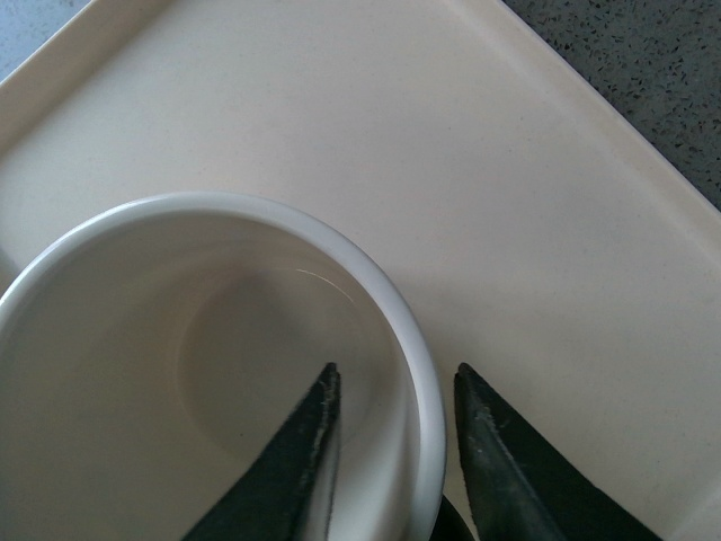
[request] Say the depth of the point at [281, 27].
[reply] It's about 0.185 m away.
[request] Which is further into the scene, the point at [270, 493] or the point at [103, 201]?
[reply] The point at [103, 201].
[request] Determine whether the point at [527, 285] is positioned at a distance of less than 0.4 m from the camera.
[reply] yes
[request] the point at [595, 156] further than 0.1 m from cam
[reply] yes
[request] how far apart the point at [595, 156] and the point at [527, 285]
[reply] Close to 0.060 m.
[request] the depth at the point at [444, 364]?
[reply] 0.172 m from the camera.
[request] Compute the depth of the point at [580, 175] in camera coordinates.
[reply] Roughly 0.178 m from the viewpoint.
